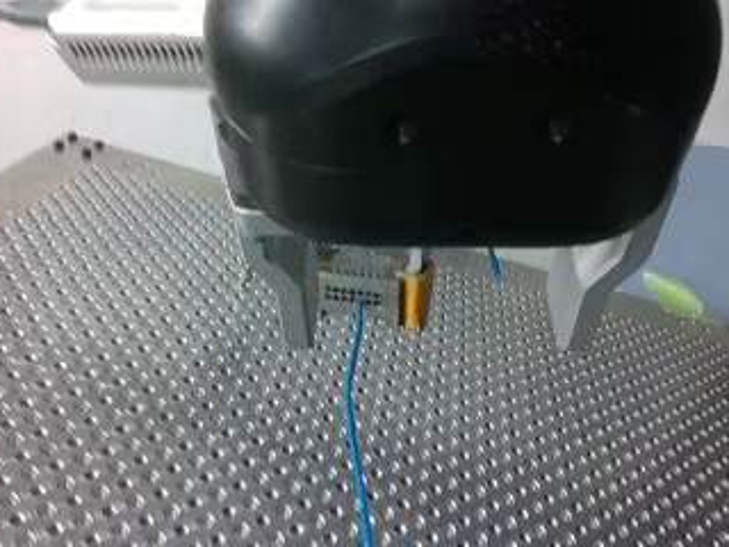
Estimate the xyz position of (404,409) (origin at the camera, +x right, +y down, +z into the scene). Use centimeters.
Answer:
(3.0, 10.1, 51.5)

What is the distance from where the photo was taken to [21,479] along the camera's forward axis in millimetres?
382

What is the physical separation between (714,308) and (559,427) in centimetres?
45.8

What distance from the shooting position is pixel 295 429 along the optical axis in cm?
47.1

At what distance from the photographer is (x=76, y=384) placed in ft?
1.492

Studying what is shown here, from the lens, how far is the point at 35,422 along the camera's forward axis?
16.58 inches

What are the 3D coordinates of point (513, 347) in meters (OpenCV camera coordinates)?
(0.137, 0.068, 0.632)

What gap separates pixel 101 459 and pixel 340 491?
144 millimetres

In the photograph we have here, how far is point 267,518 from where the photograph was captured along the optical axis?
399 mm

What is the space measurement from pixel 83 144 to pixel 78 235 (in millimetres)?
204

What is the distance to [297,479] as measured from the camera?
430 millimetres

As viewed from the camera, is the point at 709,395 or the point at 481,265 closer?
the point at 709,395

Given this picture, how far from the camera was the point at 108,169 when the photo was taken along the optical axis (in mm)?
736

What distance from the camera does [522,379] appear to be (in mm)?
589

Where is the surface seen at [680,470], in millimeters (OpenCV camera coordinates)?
(247, 154, 535)

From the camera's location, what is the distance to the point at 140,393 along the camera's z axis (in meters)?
0.462

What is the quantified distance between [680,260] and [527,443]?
549 mm

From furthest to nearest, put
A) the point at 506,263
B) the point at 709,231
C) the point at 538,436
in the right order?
1. the point at 709,231
2. the point at 506,263
3. the point at 538,436

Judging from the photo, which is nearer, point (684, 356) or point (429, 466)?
point (429, 466)

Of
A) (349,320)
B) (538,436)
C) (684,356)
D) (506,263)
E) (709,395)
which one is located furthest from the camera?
(506,263)

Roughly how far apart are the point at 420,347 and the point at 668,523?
0.753ft

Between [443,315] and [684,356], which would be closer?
[443,315]

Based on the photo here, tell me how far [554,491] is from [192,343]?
0.927 ft
